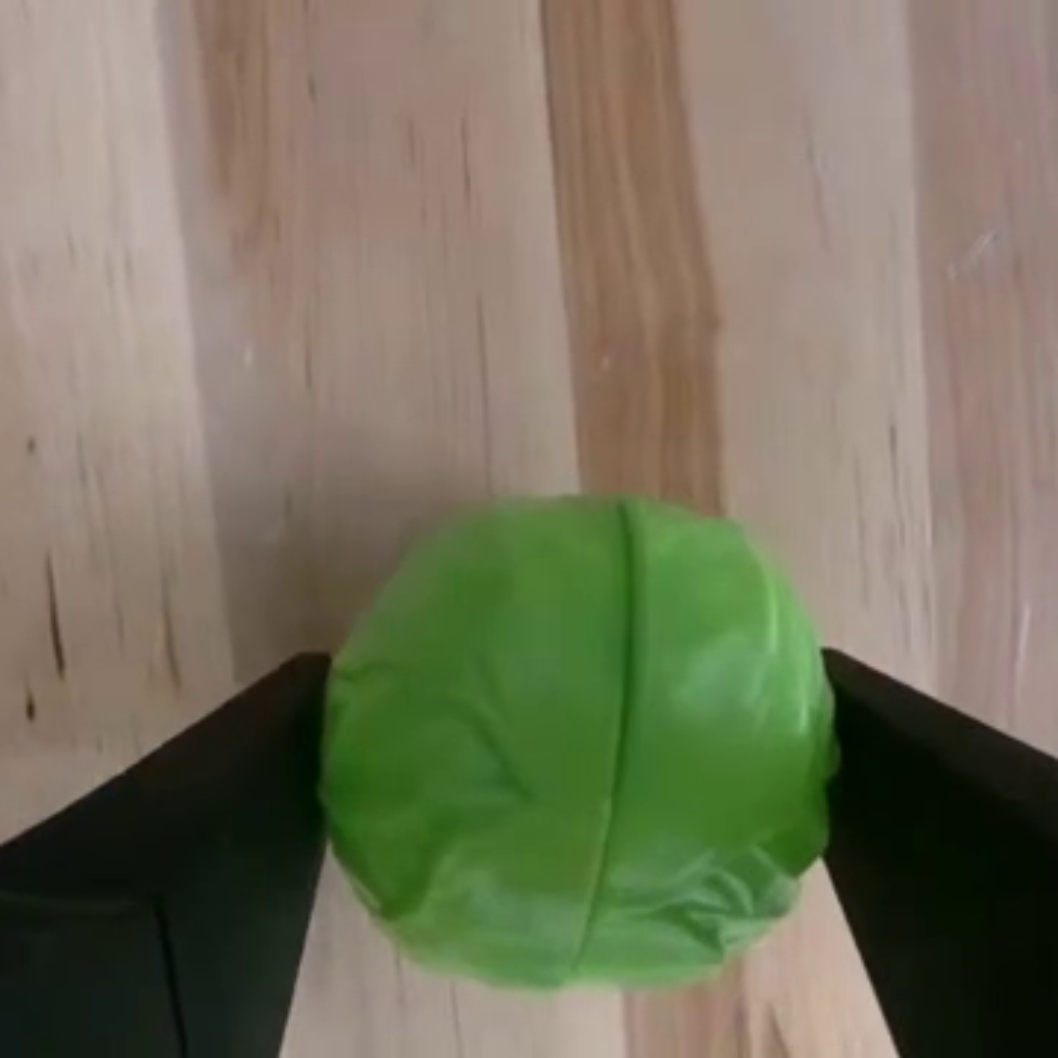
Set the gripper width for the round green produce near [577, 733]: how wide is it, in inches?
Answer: roughly 1.9 inches
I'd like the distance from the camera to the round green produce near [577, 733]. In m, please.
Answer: Approximately 0.083 meters.
